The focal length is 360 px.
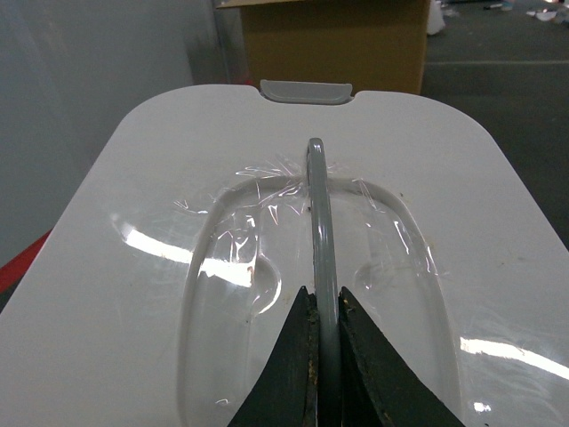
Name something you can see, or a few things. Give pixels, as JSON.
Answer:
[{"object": "grey latch", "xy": [307, 89]}]

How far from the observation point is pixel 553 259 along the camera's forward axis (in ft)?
0.491

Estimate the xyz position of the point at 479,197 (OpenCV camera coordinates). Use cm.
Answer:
(9.1, -1.2, 17.6)

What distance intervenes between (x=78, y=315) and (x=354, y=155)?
0.147 m

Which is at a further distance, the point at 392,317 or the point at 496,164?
the point at 496,164

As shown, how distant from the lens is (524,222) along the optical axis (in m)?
0.164

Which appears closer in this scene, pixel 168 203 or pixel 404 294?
pixel 404 294

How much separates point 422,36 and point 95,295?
0.819 m

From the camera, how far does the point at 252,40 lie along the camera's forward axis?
0.915 metres

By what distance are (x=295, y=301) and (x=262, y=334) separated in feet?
0.138

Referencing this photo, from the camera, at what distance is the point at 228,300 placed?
0.135 meters

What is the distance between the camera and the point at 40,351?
124mm

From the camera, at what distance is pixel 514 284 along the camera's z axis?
0.141 meters

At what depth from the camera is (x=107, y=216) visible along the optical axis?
6.41 inches

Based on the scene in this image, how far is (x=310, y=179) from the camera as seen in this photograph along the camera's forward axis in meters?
0.113

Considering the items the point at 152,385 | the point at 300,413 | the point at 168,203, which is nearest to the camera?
the point at 300,413

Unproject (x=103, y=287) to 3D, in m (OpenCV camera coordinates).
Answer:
(-0.073, 0.026, 0.138)

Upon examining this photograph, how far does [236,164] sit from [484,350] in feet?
0.445
